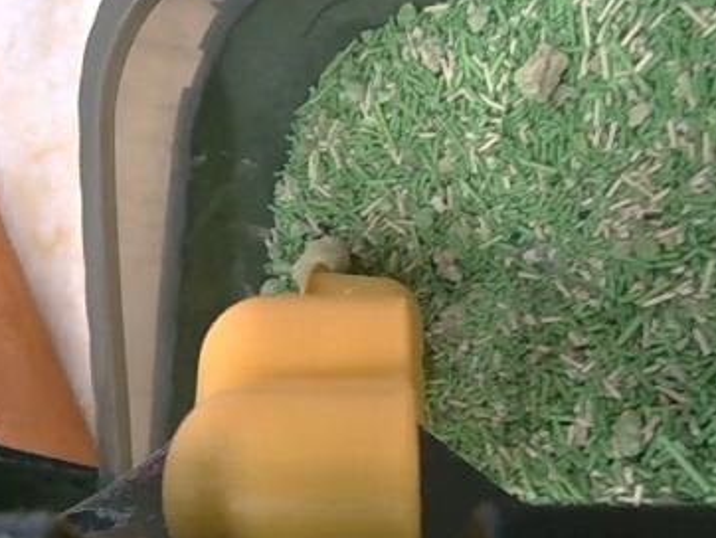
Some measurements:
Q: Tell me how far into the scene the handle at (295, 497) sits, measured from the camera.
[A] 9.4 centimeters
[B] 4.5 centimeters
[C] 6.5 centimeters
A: C
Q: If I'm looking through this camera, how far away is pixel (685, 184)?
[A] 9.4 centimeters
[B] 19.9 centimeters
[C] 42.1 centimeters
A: B
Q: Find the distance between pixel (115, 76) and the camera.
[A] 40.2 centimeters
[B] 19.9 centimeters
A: B
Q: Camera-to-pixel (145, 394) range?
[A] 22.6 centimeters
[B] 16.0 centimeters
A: A
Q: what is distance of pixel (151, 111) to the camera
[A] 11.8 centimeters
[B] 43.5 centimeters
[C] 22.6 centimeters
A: C
